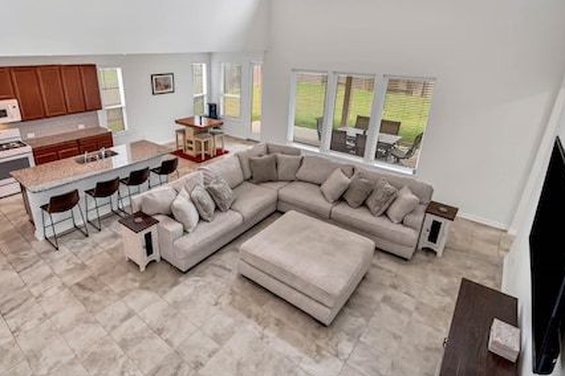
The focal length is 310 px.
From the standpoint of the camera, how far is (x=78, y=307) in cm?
322

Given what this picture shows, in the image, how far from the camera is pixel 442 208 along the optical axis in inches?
187

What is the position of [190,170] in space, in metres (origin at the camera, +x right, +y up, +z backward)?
(-2.14, 0.42, -6.88)

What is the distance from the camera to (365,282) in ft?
13.7

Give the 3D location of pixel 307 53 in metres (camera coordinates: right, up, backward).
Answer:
(0.44, 2.78, -6.41)

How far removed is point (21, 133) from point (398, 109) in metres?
7.23

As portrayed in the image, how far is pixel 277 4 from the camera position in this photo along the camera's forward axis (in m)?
6.31

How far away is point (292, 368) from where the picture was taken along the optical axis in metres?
2.99

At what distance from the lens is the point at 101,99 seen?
6.38 metres

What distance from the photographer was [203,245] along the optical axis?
155 inches

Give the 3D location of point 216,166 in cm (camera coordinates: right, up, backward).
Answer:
(-110, 37, -498)

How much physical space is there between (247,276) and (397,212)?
7.26ft

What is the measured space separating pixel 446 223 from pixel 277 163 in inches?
102

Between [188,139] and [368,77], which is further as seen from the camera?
[188,139]

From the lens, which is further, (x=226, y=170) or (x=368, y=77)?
(x=368, y=77)

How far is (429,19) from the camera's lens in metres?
5.27

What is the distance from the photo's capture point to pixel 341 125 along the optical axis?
266 inches

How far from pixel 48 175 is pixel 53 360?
8.44ft

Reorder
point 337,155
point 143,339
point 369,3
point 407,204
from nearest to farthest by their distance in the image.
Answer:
point 143,339 < point 407,204 < point 369,3 < point 337,155

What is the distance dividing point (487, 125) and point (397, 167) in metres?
1.55

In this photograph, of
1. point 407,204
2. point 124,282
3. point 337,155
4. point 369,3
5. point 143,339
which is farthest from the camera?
point 337,155

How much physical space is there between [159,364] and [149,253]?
1443mm

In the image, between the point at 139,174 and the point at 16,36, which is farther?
the point at 139,174
